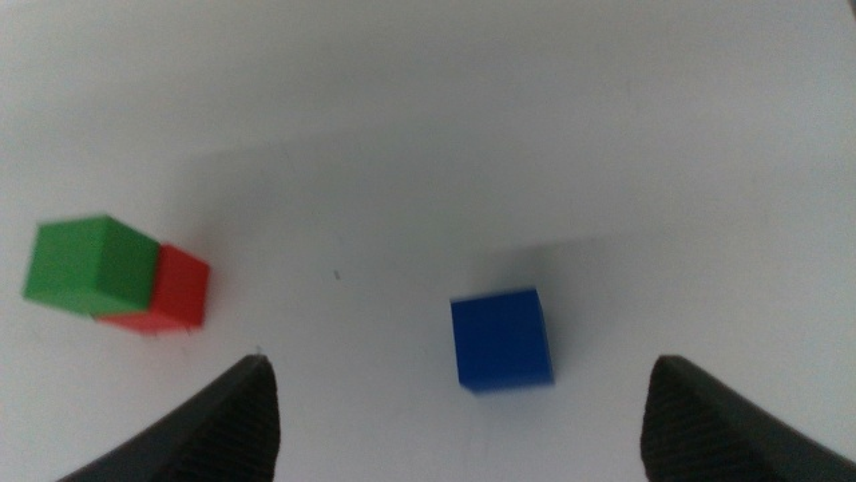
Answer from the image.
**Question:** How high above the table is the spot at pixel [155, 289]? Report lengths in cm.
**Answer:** 6.0 cm.

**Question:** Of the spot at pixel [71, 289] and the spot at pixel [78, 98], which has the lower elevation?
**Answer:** The spot at pixel [78, 98].

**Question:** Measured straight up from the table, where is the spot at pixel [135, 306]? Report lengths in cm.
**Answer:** 7.4 cm.

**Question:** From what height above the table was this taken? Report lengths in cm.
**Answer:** 39.3 cm.

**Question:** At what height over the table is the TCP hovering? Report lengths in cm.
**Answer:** 27.2 cm.

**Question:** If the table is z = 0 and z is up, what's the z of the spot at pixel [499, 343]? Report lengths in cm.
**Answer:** 6.5 cm.

